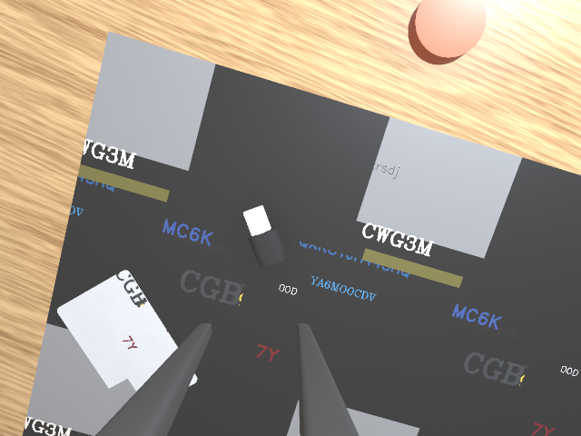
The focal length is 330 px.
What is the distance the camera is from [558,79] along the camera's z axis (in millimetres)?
189

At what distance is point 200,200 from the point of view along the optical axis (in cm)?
19.9

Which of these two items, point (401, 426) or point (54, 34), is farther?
point (401, 426)

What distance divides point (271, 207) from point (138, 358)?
0.13 metres

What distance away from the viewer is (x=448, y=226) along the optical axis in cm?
19.9

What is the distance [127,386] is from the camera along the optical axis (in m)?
0.21

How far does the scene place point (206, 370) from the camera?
8.37 inches

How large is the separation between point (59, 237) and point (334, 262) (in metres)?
0.17

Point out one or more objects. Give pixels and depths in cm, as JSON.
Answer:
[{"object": "cap", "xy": [446, 29], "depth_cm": 17.5}, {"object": "plug", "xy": [263, 238], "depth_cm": 18.8}, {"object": "card", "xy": [119, 333], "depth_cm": 20.9}]

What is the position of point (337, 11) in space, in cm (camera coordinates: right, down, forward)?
(2.6, -11.7, 18.5)

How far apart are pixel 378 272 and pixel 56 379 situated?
0.719ft

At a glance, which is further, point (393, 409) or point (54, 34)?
point (393, 409)

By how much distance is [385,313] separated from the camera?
0.678 ft

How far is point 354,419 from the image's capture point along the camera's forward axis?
0.22 metres

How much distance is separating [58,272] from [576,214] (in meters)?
0.32

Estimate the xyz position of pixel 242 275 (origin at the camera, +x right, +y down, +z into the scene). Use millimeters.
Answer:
(-30, 36, 205)

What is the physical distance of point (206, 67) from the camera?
19.0 centimetres
